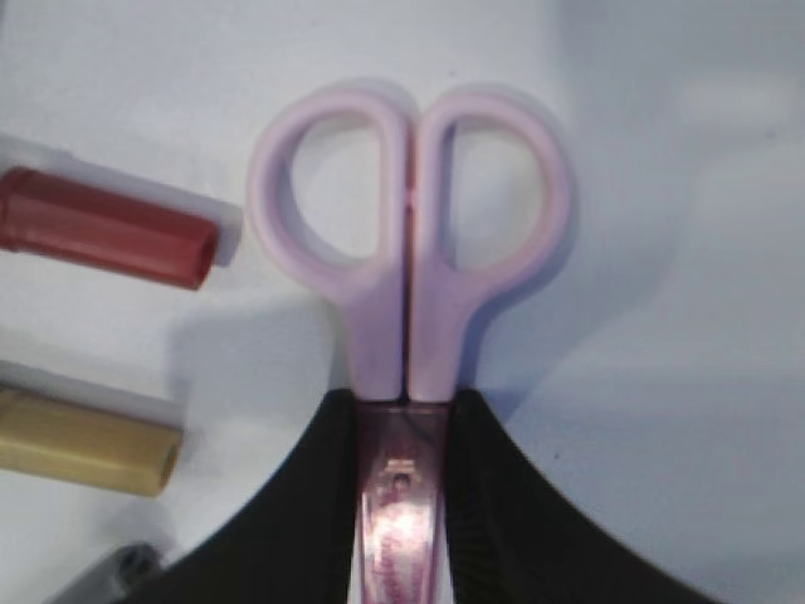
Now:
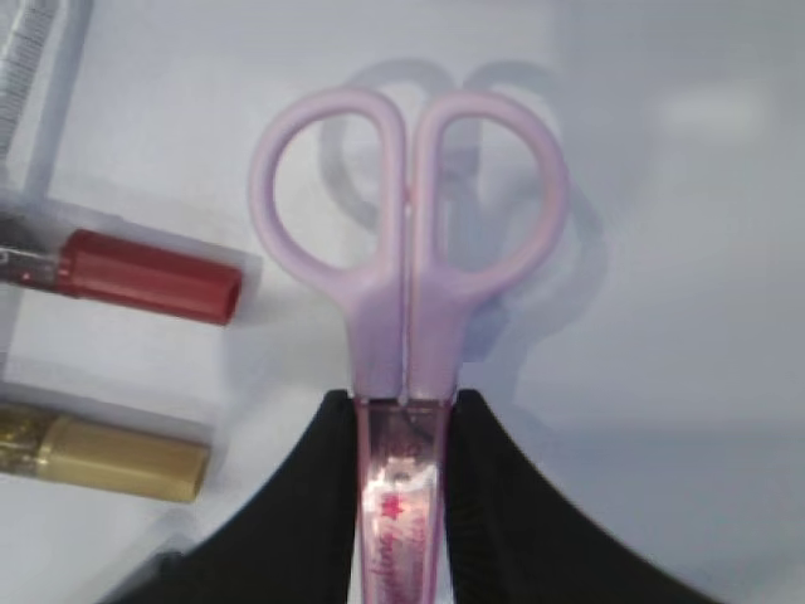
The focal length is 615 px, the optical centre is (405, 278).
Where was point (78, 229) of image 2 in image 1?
[16, 166]
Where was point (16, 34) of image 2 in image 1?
out of view
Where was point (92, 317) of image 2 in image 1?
[38, 275]
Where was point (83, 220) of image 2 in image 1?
[23, 155]
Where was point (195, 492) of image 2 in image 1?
[162, 484]
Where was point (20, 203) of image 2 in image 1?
out of view
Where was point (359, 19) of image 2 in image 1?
out of view
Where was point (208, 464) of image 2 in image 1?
[179, 451]
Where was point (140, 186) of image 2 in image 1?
[92, 116]
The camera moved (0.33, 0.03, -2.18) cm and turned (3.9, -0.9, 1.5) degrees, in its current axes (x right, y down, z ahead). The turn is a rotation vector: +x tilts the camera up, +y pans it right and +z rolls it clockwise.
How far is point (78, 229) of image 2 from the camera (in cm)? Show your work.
In image 1: (16, 166)
Lens distortion: small
With the camera's turn undone = (16, 166) rotated by (-3.9, 0.9, -1.5) degrees = (31, 220)
Disparity in x = 31 - 78 = -47 px
Pixels from centre = 31 - 405 = -374 px
Depth = (focal length * move right - pixels from centre * move ahead) / disparity = (615 * 0.33 - (-374) * (-2.18)) / (-47) = (202.95 - 815.32) / (-47) = -612.37 / (-47) = 13.0 cm
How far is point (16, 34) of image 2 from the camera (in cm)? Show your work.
In image 1: out of view, so can't triangulate
Depth ~ 11.7 cm
